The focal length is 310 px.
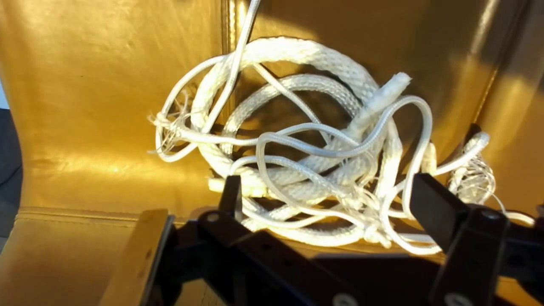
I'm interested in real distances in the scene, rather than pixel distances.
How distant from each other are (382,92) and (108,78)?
238 mm

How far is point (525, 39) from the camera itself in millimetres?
227

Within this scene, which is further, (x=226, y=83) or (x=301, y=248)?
(x=301, y=248)

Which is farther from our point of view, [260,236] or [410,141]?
[410,141]

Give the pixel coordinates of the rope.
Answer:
[306, 191]

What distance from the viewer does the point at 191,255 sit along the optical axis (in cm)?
10.8

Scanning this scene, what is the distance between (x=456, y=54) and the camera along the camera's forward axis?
24.1 centimetres

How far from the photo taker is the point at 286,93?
0.881 feet

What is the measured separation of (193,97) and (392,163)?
0.18 meters

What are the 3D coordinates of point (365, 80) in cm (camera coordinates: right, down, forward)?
(7.5, -5.8, 24.8)

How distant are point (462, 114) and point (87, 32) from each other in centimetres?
32.3

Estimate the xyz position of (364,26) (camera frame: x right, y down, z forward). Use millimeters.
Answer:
(73, -99, 244)

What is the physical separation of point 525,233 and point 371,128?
14.1 cm

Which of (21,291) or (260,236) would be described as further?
(21,291)

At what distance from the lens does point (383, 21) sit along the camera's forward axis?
0.24 metres

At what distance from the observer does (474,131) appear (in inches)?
10.31

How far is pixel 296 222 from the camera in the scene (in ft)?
1.00

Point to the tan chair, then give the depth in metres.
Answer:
[106, 128], 0.303 metres

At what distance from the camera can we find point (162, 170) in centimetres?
31.9
